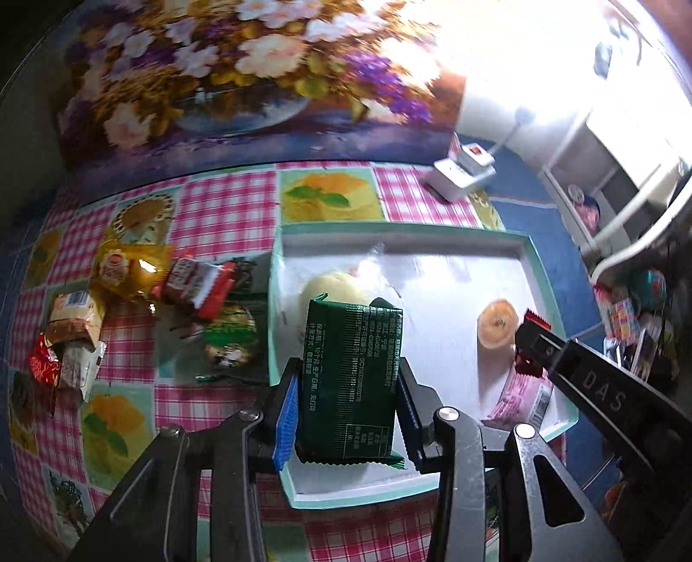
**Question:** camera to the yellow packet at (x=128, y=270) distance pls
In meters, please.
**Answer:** Approx. 0.180 meters

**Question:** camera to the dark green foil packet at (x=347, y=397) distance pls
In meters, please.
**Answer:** Approx. 0.101 meters

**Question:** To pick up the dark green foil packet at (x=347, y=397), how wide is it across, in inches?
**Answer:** Approx. 1.5 inches

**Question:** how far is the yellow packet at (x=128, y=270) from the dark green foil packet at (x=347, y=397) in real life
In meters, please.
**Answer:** Approx. 0.220 meters

